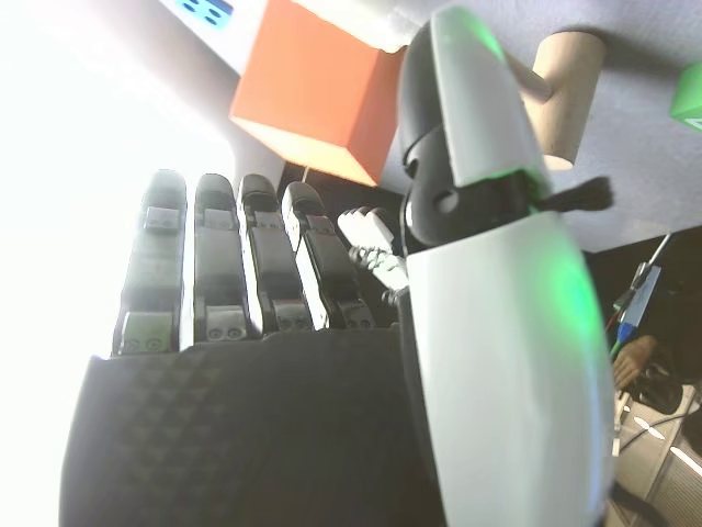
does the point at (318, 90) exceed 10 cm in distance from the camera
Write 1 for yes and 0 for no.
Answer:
1
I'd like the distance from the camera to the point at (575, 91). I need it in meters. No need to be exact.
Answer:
The point at (575, 91) sits about 0.19 m away.
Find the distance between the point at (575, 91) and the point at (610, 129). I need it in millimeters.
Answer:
~110 mm
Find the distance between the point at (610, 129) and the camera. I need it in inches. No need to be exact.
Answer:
Somewhere near 10 in.
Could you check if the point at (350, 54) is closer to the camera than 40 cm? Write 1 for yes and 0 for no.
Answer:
1
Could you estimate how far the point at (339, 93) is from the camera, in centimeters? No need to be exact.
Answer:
I'd say 24 cm.
